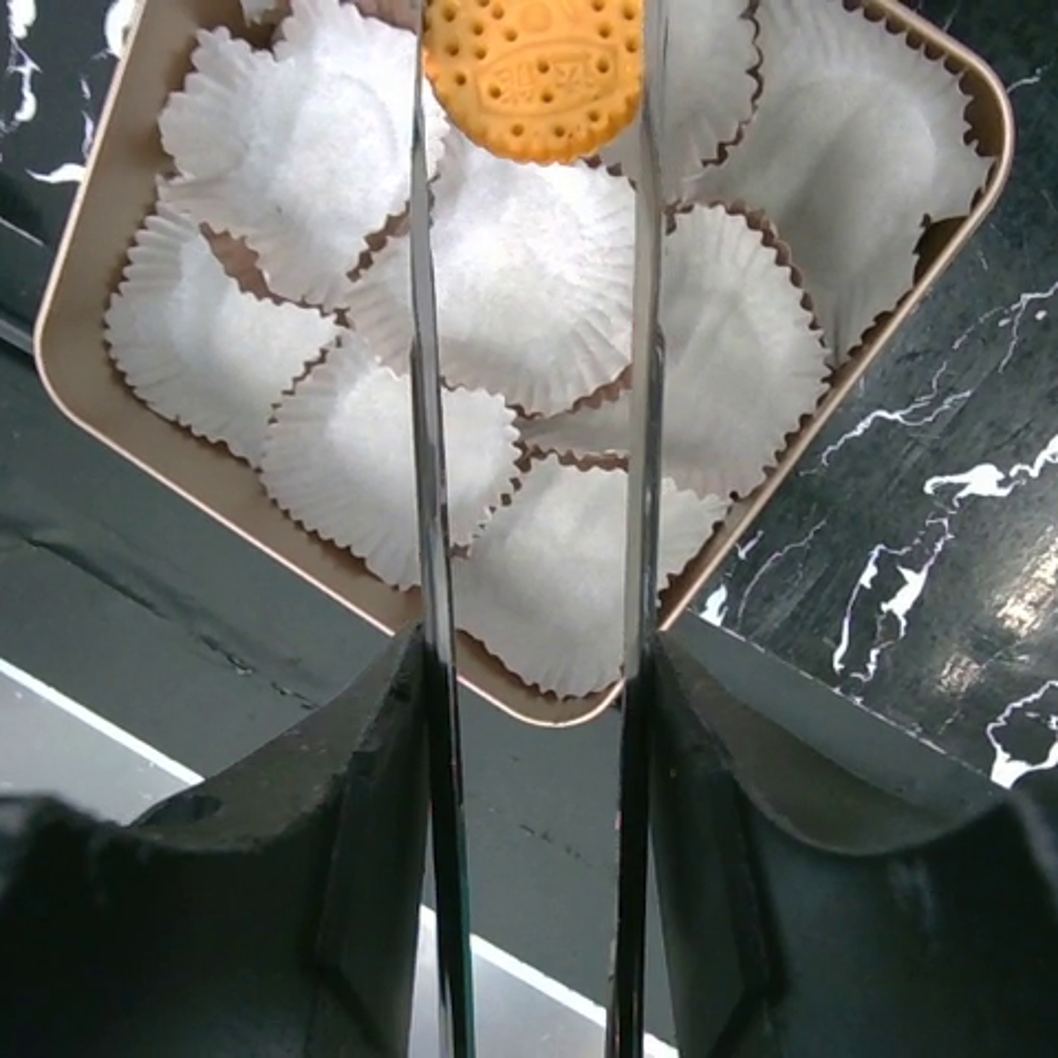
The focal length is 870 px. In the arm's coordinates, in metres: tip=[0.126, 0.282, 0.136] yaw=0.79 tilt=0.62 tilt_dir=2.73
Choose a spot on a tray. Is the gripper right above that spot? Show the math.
Tray: pixel (87, 386)
Where the gripper would land: (619, 533)
Gap right in the picture ~ -0.152 m
Gap up in the picture ~ 0.034 m
Picture right, in the arm's axes = (cos(yaw), sin(yaw)) = (cos(0.79), sin(0.79)) = (0.704, 0.710)
Picture up, in the arm's axes = (-sin(yaw), cos(yaw)) = (-0.710, 0.704)
Move = gap right * picture right + gap up * picture up = -0.152 * (0.704, 0.710) + 0.034 * (-0.710, 0.704) = (-0.131, -0.084) m
Goal = tip + move = (0.126, 0.282) + (-0.131, -0.084) = (-0.005, 0.198) m
Length of the move = sqrt((-0.131)**2 + (-0.084)**2) = 0.156 m
Lined up (within 0.02 m)? 0.156 >= 0.02, so no
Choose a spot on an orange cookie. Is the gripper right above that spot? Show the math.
Orange cookie: pixel (536, 78)
Where the gripper would land: (619, 533)
Gap right in the picture ~ -0.008 m
Gap up in the picture ~ 0.096 m
Picture right, in the arm's axes = (cos(yaw), sin(yaw)) = (cos(0.79), sin(0.79)) = (0.704, 0.710)
Picture up, in the arm's axes = (-sin(yaw), cos(yaw)) = (-0.710, 0.704)
Move = gap right * picture right + gap up * picture up = -0.008 * (0.704, 0.710) + 0.096 * (-0.710, 0.704) = (-0.074, 0.062) m
Goal = tip + move = (0.126, 0.282) + (-0.074, 0.062) = (0.052, 0.344) m
Length of the move = sqrt((-0.074)**2 + 0.062**2) = 0.097 m
Lined up (within 0.02 m)? 0.097 >= 0.02, so no
